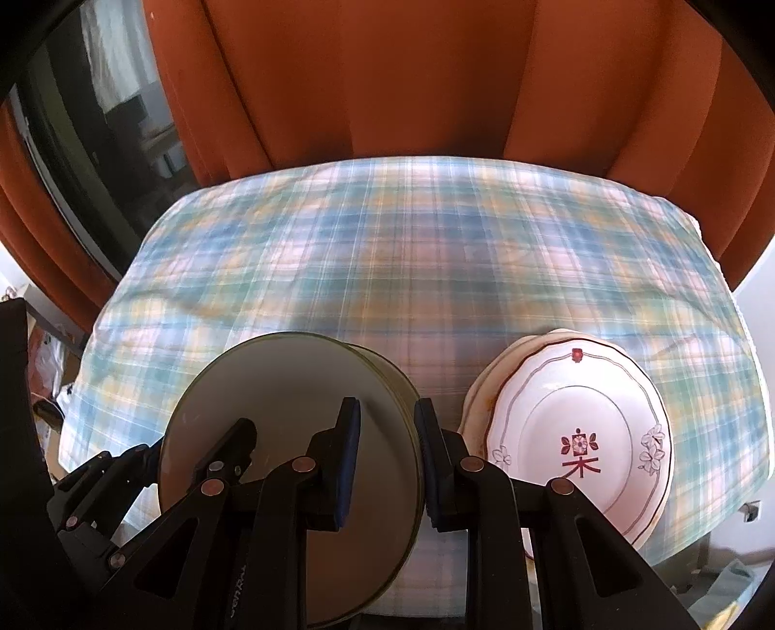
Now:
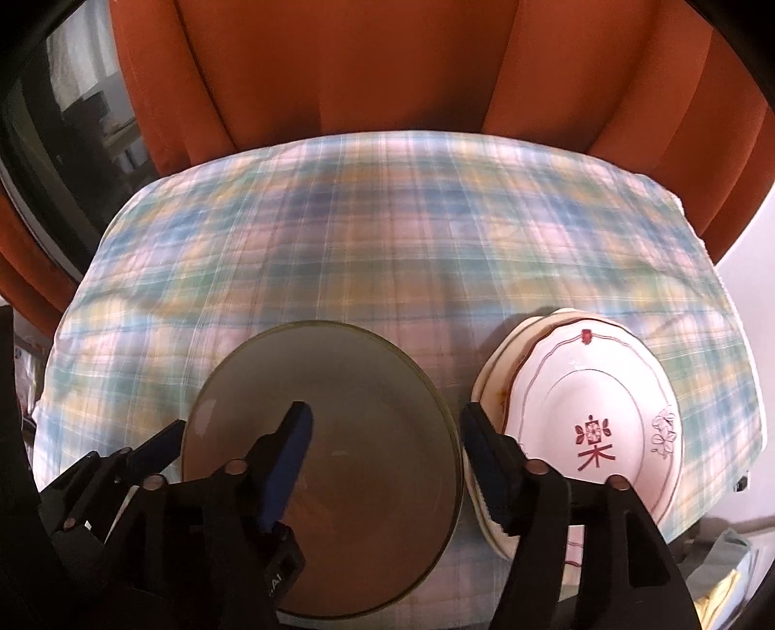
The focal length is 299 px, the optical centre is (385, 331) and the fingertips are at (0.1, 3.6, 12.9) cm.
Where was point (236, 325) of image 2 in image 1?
[268, 330]
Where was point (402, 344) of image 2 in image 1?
[410, 355]
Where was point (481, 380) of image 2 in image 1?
[474, 388]
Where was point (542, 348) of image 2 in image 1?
[531, 363]
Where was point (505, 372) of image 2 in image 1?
[495, 383]
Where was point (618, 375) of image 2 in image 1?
[608, 393]
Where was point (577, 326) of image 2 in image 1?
[568, 345]
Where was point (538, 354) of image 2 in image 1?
[526, 369]
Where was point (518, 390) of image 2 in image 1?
[503, 400]
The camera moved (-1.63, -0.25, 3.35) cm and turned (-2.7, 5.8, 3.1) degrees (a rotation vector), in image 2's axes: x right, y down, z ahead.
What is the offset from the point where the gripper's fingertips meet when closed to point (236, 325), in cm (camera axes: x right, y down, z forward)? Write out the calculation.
Same point in image 1: (268, 330)
Lens distortion: small
With the camera's turn undone = (268, 330) rotated by (2.7, -5.8, -3.1) degrees = (231, 323)
Disparity in x = 231 - 236 = -5 px, too small to triangulate
Estimated depth ≈ 24.7 cm
Right of the camera ≈ -13.5 cm
Down from the camera ≈ -0.6 cm
From the fingertips = (right, down, depth) - fingertips = (-13.5, -0.6, 24.7) - (0.1, 3.6, 12.9) = (-13.6, -4.2, 11.8) cm
Between the fingers? no
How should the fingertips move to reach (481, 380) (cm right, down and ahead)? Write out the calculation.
Same point in image 1: (474, 388)
Lens distortion: small
With the camera's turn undone = (474, 388) rotated by (2.7, -5.8, -3.1) degrees = (444, 368)
Disparity in x = 444 - 481 = -37 px
Pixels from centre = 444 - 385 = 59 px
Depth = (focal length × move right - pixels from centre × move ahead) / disparity = (299 × (-1.63) - 59 × 3.35) / (-37) = (-487.37 - 197.65) / (-37) = -685.02 / (-37) = 18.5 cm
Right of the camera ≈ 6.3 cm
Down from the camera ≈ 3.1 cm
From the fingertips = (right, down, depth) - fingertips = (6.3, 3.1, 18.5) - (0.1, 3.6, 12.9) = (6.2, -0.5, 5.6) cm
Between the fingers? no
